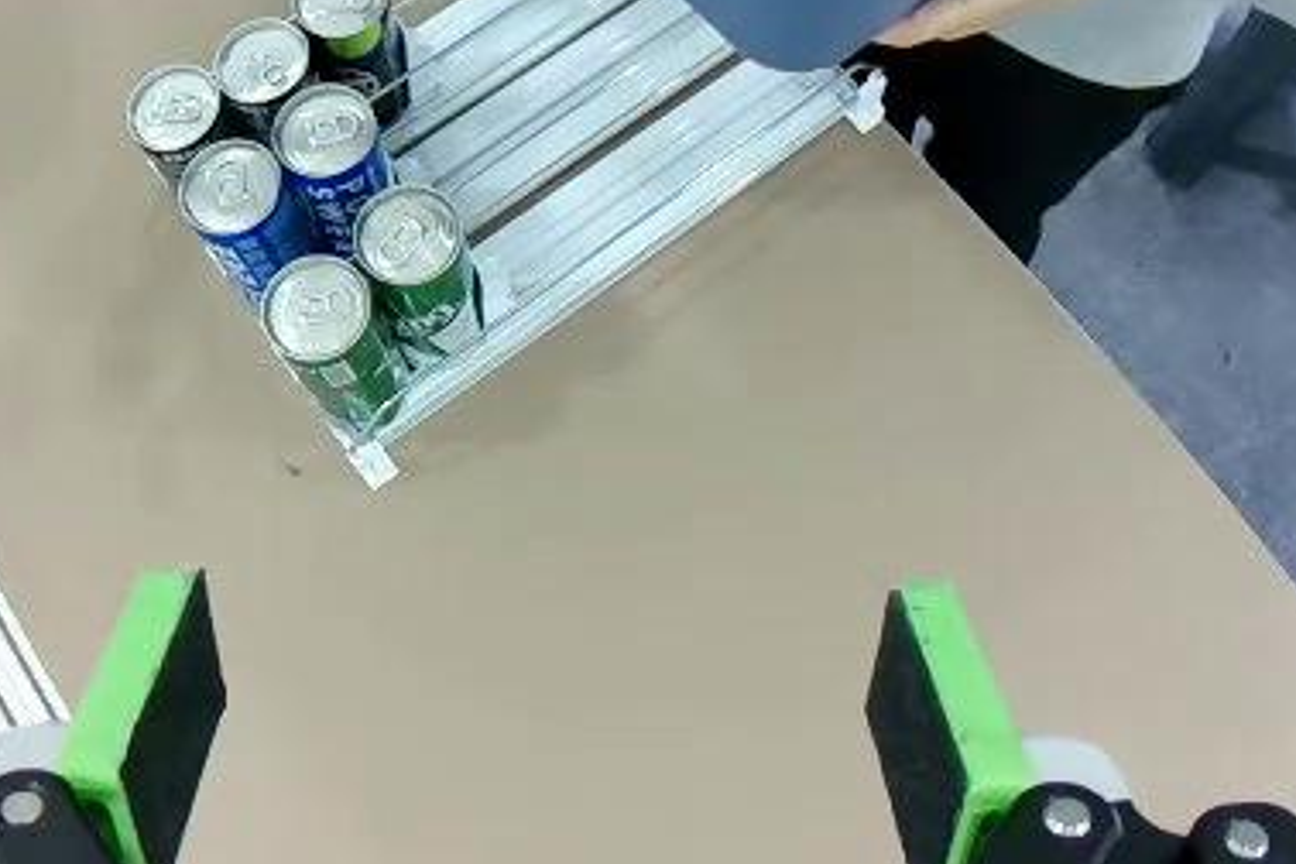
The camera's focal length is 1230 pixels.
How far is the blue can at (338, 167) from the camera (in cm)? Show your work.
Actual span ≈ 4.5 cm
Edges: (297, 187), (381, 148)
Span in pixels = √((381 − 297)² + (187 − 148)²) = 93 px
Depth = focal length × actual span / span in pixels = 1230 × 4.5 / 93 = 59.5 cm
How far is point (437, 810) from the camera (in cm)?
60.1
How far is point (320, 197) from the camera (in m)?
0.606
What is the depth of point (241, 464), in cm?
67.9
